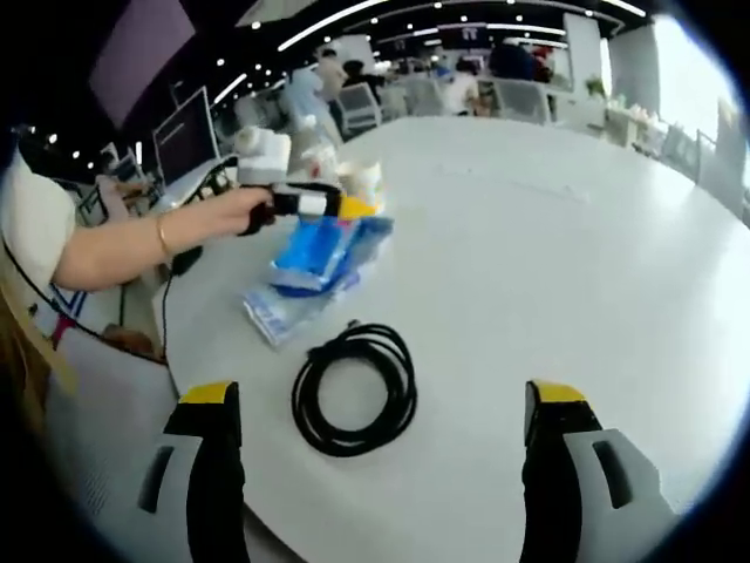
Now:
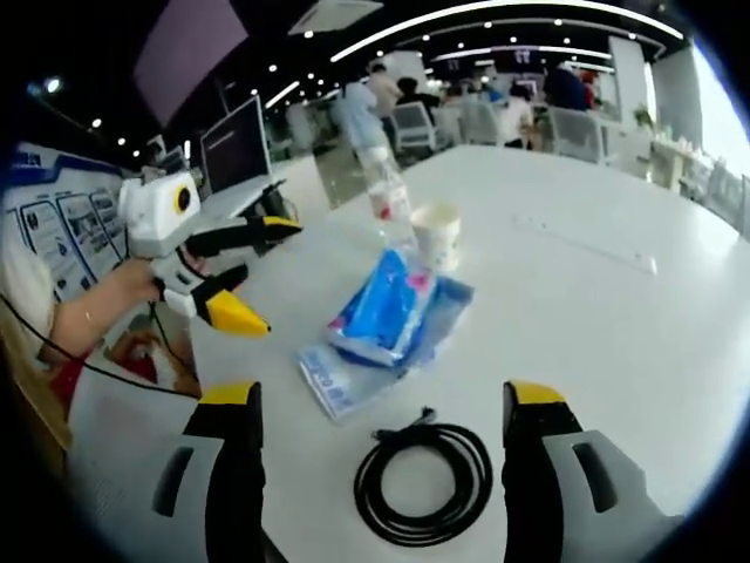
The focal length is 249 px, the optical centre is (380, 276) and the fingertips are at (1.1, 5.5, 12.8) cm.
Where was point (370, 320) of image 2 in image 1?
[301, 256]
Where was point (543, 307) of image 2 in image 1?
[464, 234]
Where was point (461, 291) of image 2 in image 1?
[382, 225]
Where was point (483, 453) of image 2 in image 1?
[404, 350]
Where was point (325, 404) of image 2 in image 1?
[266, 333]
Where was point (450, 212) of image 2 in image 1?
[372, 161]
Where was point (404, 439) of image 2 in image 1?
[334, 352]
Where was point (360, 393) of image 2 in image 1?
[295, 320]
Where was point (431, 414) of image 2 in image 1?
[356, 323]
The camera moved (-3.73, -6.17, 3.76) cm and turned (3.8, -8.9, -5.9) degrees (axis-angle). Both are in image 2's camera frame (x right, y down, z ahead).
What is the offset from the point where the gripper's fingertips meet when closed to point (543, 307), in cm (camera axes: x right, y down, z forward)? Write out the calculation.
Same point in image 1: (464, 234)
Lens distortion: too large to triangulate
Depth ≈ 25.5 cm
Right of the camera ≈ 19.9 cm
Down from the camera ≈ 3.8 cm
From the fingertips = (right, down, depth) − fingertips = (19.9, 3.8, 25.5) − (1.1, 5.5, 12.8) = (18.8, -1.7, 12.7) cm
Would closing now pinch that exact spot? no
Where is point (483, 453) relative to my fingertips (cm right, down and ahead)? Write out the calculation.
Same point in image 1: (404, 350)
Lens distortion: too large to triangulate
Depth ≈ 13.5 cm
Right of the camera ≈ 7.5 cm
Down from the camera ≈ 12.7 cm
From the fingertips = (right, down, depth) − fingertips = (7.5, 12.7, 13.5) − (1.1, 5.5, 12.8) = (6.4, 7.2, 0.7) cm
Would closing now pinch that exact spot? no
